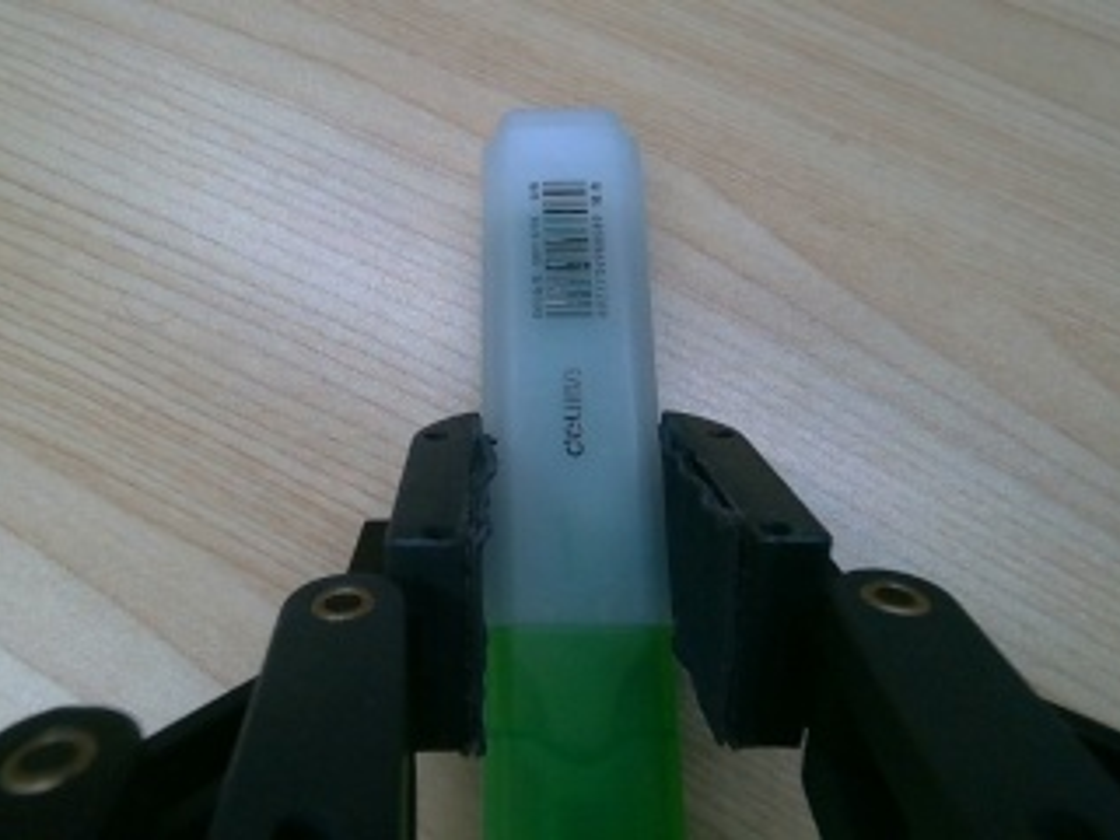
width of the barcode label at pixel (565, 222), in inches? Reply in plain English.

The barcode label at pixel (565, 222) measures 0.4 in across.

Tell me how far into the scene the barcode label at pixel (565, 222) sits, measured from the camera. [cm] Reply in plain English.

The barcode label at pixel (565, 222) lies at roughly 11.3 cm from the camera.

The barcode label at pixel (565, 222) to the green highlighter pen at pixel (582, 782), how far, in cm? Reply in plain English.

The actual distance between the barcode label at pixel (565, 222) and the green highlighter pen at pixel (582, 782) is close to 7.6 cm.

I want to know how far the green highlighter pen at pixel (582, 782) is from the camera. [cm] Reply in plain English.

The depth of the green highlighter pen at pixel (582, 782) is 7.3 cm.

